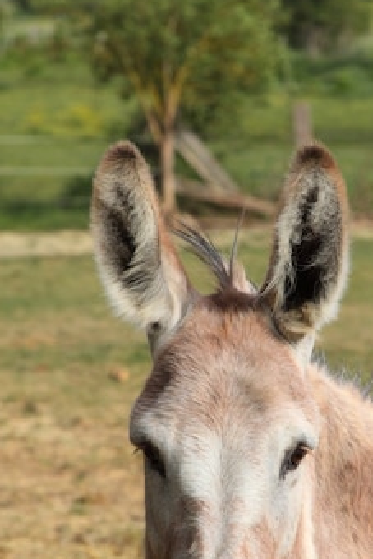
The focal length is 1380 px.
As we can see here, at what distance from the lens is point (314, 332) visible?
3301 millimetres

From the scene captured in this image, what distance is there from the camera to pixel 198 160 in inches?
964

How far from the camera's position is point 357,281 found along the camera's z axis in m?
17.0

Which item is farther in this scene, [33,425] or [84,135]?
[84,135]

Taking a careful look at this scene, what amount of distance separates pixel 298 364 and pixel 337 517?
0.40 meters

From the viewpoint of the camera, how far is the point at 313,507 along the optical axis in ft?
10.7

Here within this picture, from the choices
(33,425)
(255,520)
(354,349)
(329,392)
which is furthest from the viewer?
(354,349)

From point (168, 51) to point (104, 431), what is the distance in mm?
14660

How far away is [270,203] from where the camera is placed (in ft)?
76.6

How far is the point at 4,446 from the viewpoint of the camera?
974cm

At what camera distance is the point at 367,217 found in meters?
23.5

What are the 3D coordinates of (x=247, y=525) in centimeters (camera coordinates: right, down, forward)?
(13, 52, 292)

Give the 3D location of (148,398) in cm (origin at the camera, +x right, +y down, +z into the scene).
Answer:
(-9, 27, 312)

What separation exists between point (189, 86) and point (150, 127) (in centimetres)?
100

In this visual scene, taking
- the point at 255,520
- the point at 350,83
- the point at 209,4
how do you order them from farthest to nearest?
1. the point at 350,83
2. the point at 209,4
3. the point at 255,520

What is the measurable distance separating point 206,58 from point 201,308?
21090 mm

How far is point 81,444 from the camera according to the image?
9.69 m

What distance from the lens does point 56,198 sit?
24.8 m

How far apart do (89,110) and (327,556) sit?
3904 cm

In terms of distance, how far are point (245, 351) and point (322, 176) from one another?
0.44 meters

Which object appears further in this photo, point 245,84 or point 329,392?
point 245,84

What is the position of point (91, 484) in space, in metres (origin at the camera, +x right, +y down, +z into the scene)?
(-0.61, 1.31, 8.81)

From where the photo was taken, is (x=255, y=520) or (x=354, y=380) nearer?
(x=255, y=520)
